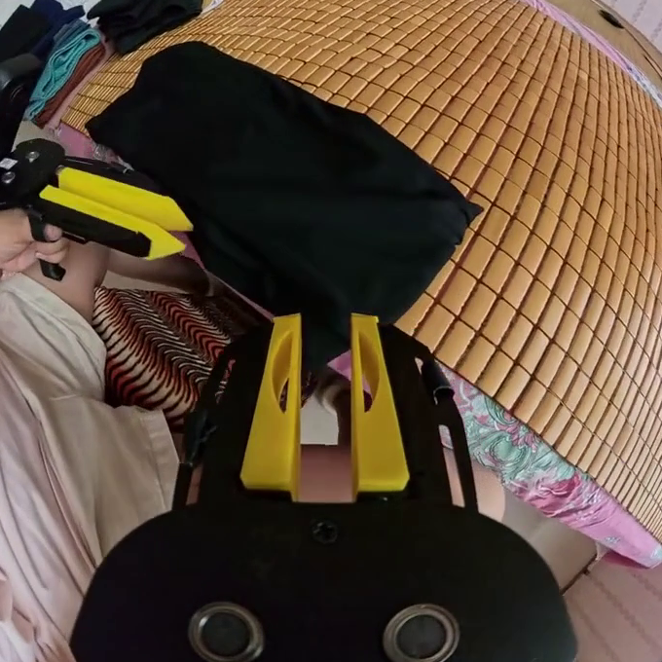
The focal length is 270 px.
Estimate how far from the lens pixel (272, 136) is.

0.243 m.

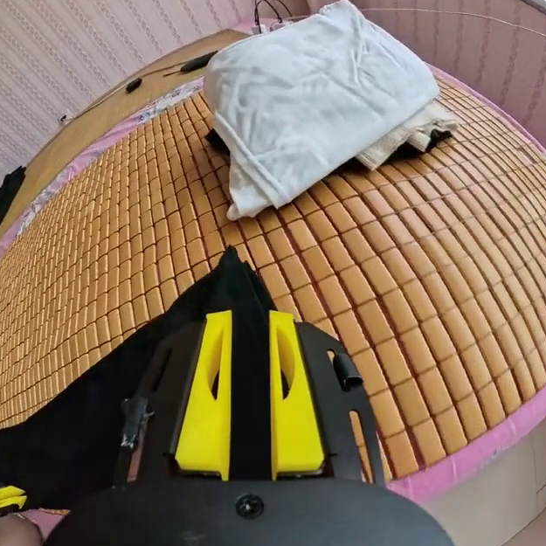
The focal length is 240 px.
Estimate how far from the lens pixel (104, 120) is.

0.767 m.

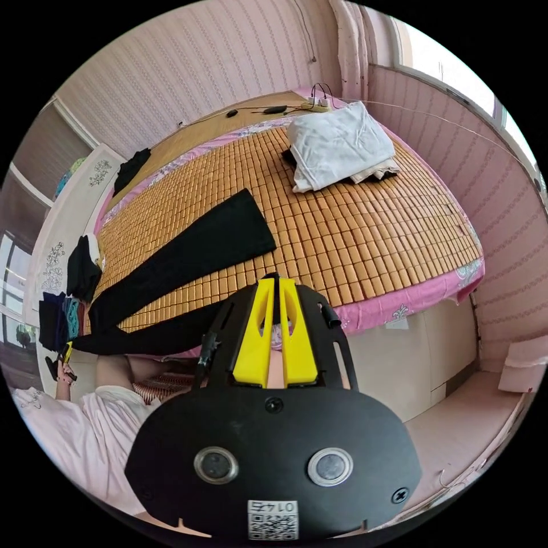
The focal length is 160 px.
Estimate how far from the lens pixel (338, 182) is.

0.406 m.

